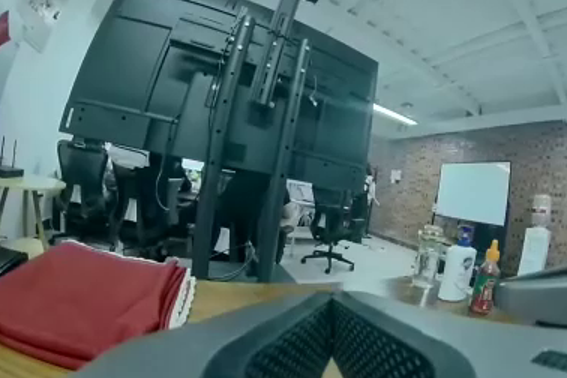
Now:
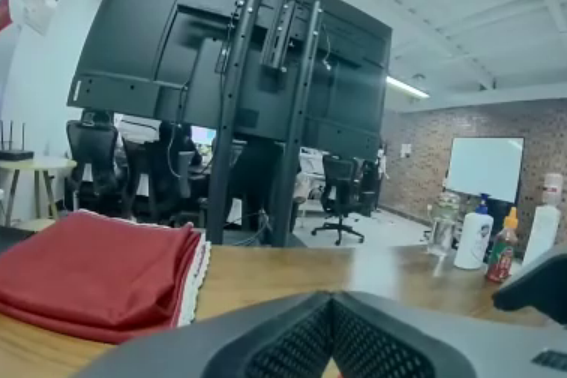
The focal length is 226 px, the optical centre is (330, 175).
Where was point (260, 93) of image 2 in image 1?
[248, 128]
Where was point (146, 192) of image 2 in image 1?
[134, 218]
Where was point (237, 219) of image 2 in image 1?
[225, 249]
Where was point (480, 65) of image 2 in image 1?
[466, 92]
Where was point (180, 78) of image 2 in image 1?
[171, 111]
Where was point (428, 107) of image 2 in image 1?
[416, 134]
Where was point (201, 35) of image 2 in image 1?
[193, 69]
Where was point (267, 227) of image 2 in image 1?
[254, 259]
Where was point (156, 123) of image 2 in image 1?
[146, 152]
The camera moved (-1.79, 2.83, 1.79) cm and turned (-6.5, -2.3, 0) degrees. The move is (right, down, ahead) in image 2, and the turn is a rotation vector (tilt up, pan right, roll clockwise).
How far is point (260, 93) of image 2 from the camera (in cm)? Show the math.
In image 1: (248, 128)
Lens distortion: small
Corrected for the turn = (248, 128) rotated by (6.5, 2.3, 0) degrees = (256, 101)
Parallax in y = 101 − 93 = 8 px, too small to triangulate
Depth ≈ 73.9 cm
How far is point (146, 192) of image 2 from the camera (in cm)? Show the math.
In image 1: (134, 218)
Lens distortion: too large to triangulate
Depth ≈ 140.4 cm
